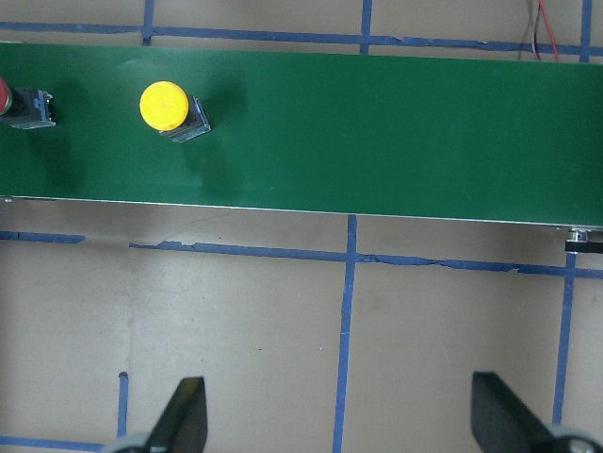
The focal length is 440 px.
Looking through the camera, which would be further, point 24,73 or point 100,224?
point 100,224

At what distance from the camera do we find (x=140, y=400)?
0.494 m

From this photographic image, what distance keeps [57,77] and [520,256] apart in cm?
50.6

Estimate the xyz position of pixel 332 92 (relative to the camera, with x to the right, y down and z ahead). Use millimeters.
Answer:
(23, -122, 405)

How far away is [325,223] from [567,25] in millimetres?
333

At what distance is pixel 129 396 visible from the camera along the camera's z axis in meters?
0.495

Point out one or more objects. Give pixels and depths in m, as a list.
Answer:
- yellow-capped button (163,103): 0.351 m

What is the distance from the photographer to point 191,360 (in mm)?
490

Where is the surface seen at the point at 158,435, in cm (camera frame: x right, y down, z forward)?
(-3.8, 5.4, 11.0)

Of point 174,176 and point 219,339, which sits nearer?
point 174,176

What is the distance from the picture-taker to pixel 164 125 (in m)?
0.353

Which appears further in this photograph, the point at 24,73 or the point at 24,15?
the point at 24,15

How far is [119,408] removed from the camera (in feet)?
1.625

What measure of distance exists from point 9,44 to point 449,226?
1.580 ft

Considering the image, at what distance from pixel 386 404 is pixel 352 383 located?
4.4cm

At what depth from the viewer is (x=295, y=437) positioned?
48.7 centimetres

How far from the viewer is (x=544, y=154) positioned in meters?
0.397

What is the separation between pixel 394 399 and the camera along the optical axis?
481 millimetres
